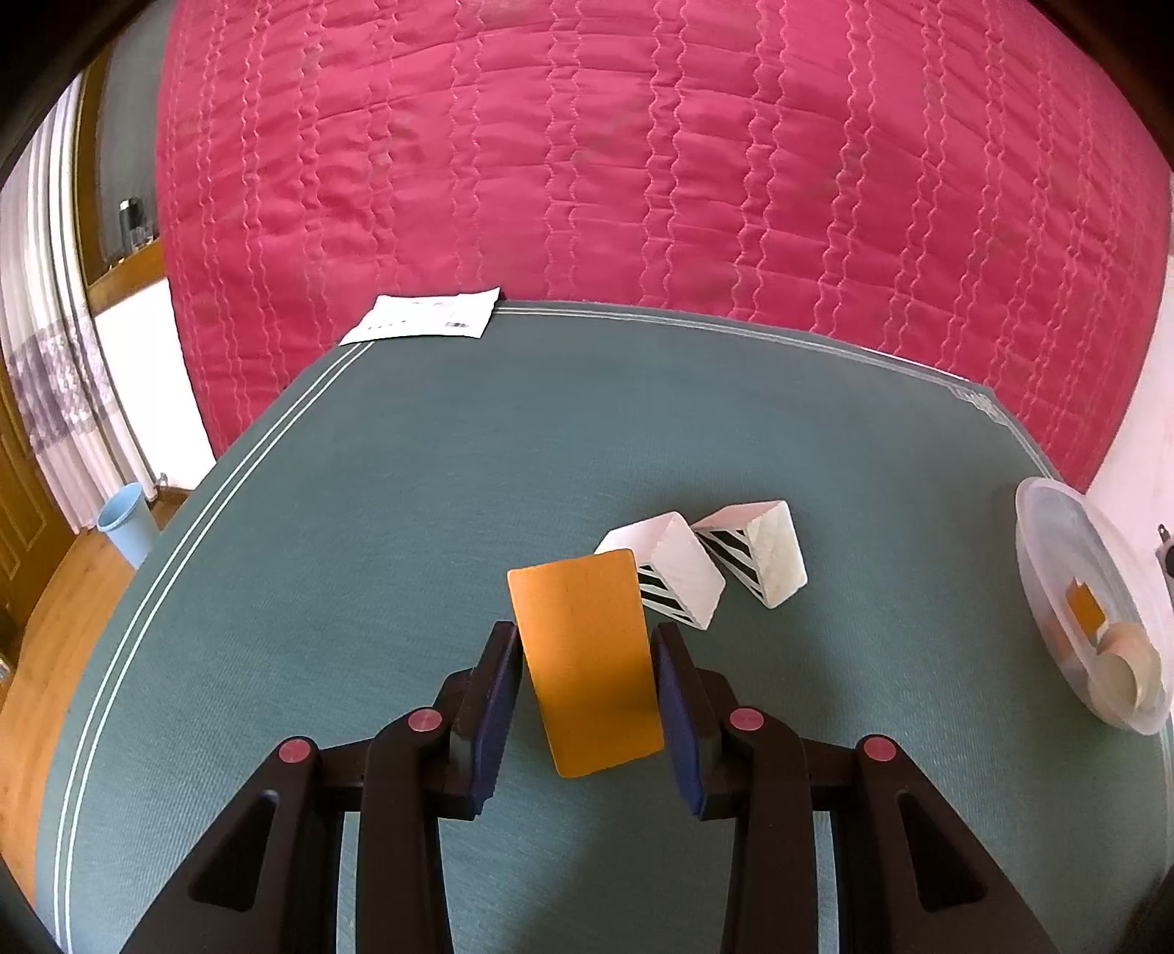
required jaw opening for the orange block seen at (580, 614) (centimeters): 2.9
Euclidean distance the white paper seen at (462, 316) to the orange block seen at (580, 614) (centimeters): 37.9
depth reading for the orange block seen at (580, 614) (centimeters): 10.0
